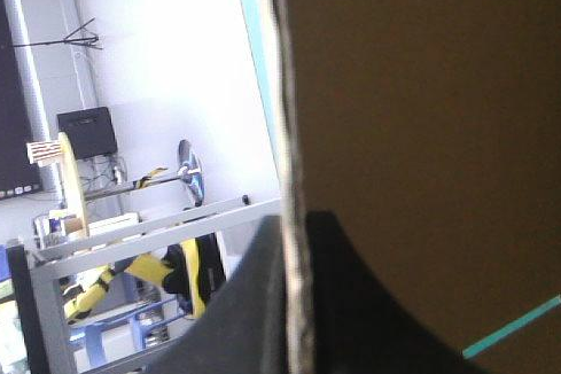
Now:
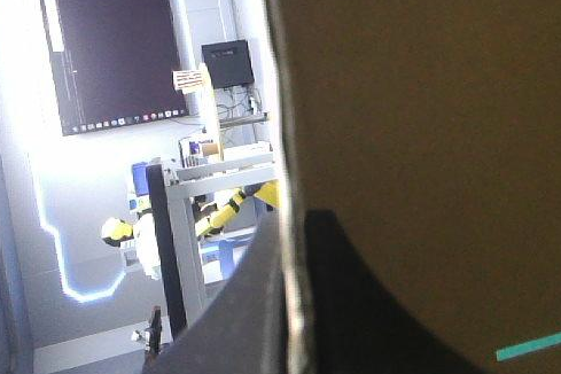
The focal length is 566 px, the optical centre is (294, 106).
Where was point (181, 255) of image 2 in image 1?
[51, 343]
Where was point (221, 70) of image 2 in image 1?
[82, 139]
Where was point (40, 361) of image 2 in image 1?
out of view
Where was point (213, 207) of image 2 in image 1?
[78, 289]
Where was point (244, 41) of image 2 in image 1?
[106, 109]
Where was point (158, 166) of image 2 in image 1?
[20, 248]
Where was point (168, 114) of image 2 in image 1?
[18, 190]
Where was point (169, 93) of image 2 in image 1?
[20, 167]
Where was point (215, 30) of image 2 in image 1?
[71, 98]
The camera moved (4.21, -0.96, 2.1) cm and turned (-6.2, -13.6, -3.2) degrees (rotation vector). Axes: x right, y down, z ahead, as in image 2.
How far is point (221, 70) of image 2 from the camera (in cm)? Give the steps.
Same point in image 1: (82, 139)
Lens distortion: small
Without the rotation = (82, 139) rotated by (6.2, 13.6, 3.2) degrees = (225, 70)
Disparity in x = 225 - 221 = 4 px, too small to triangulate
Depth ~ 582.9 cm
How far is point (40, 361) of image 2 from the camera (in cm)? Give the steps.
Same point in image 1: out of view, so can't triangulate
Depth ~ 539.0 cm
